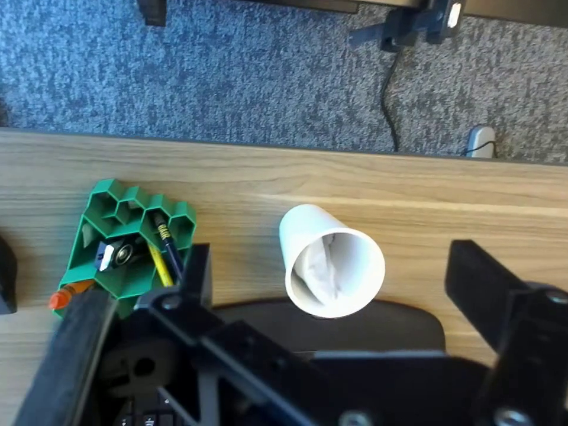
**Please compute the straight-line distance between the surface at (145,109) and the surface at (452,310). In inches, please.**
33.6

**Camera distance of the surface at (59,47) (inches)?**
39.5

**Compared with the surface at (5,222), is the surface at (349,349) closer to the camera? Return a boolean.**
false

**How far is the surface at (145,109) from where the picture was taken (inches)?**
42.3

**Which is the more distant of the surface at (452,310) and the surface at (405,80)?**
surface at (405,80)

**is the camera less than 10in away from the surface at (165,148)
Return a boolean.**
false

